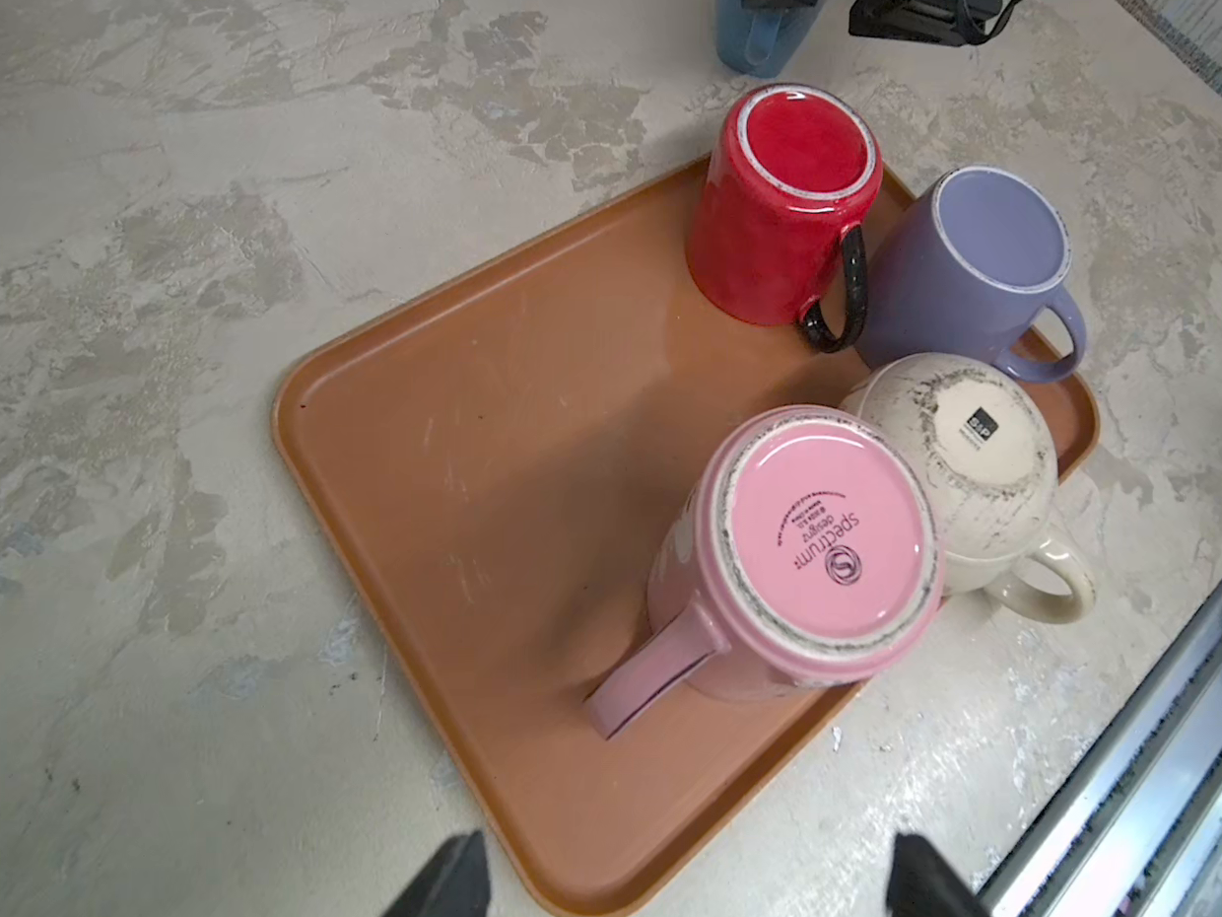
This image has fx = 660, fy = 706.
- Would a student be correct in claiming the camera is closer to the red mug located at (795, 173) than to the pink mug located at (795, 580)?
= no
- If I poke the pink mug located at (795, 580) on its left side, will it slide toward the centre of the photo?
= no
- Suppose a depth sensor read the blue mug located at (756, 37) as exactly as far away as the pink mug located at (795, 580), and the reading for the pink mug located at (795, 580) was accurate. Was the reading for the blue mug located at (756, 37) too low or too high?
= too low
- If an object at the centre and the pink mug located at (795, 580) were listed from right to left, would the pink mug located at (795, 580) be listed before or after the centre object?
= before
